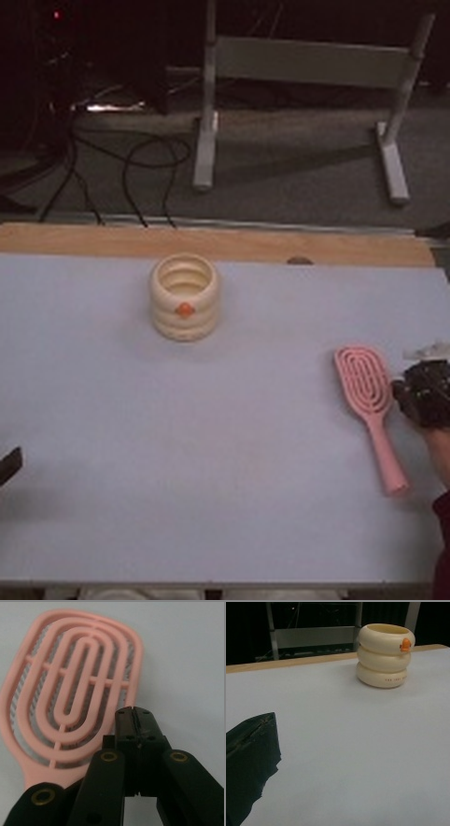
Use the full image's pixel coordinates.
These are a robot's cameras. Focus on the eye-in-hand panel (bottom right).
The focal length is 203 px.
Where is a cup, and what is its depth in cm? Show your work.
Position in the image: (386, 655)
Opposite edges: (357, 650), (409, 661)
Apparent span = √((409 - 357)² + (661 - 650)²) = 53 px
Real span ≈ 9.7 cm
Distance from the camera = focal length × real span / apparent span = 203 × 9.7 / 53 = 37.2 cm
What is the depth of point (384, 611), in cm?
213.4
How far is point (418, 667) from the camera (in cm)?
49.4
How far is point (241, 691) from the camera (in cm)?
33.8
